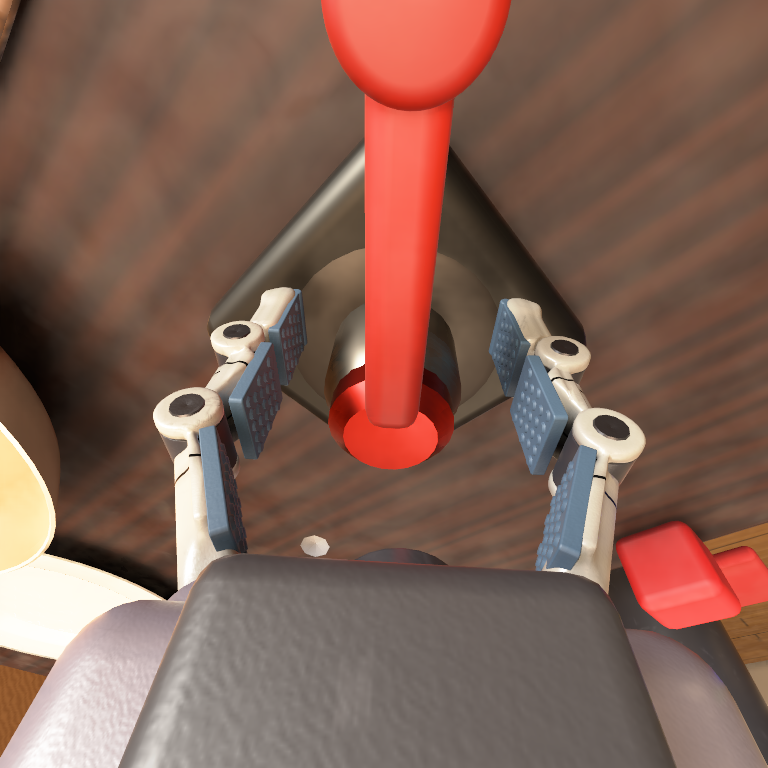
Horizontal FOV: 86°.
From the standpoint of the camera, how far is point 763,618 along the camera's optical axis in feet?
6.767

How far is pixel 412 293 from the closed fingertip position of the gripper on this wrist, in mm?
43

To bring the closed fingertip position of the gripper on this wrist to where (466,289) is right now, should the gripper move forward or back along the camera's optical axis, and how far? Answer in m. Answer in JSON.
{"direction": "forward", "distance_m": 0.018}

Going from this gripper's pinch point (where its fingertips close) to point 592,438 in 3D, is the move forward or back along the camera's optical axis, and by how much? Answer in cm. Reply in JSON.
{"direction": "back", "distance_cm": 5.0}

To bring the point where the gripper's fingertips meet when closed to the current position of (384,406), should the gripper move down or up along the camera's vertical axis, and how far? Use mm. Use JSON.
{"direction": "down", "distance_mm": 21}

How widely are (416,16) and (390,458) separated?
11.6 centimetres

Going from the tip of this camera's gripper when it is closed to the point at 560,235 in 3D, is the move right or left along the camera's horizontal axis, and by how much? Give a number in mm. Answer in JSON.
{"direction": "right", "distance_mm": 65}

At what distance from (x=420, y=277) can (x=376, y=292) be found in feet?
0.036

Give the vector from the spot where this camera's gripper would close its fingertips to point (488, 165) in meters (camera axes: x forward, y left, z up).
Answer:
(0.008, -0.033, 0.064)

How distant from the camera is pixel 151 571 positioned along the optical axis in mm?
364

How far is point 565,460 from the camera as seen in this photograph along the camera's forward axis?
0.098 meters

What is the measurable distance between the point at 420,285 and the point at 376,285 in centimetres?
1.0

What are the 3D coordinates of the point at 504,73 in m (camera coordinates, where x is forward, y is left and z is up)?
(0.130, -0.039, 0.099)

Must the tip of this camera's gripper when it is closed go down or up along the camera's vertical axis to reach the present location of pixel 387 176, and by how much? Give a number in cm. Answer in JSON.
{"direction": "up", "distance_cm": 2.7}

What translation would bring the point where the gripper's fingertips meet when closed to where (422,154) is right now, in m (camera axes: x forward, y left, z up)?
(-0.061, -0.002, 0.029)

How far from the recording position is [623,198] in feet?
0.499

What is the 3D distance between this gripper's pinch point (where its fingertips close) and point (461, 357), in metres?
0.049

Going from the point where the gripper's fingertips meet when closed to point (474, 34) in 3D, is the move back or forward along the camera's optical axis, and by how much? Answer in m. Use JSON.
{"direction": "back", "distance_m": 0.076}

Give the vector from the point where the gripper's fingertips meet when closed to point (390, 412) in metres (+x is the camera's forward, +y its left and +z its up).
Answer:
(-0.018, 0.003, -0.023)

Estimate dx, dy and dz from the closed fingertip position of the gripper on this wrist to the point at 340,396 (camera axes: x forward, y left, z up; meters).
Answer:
(-0.005, 0.019, -0.019)
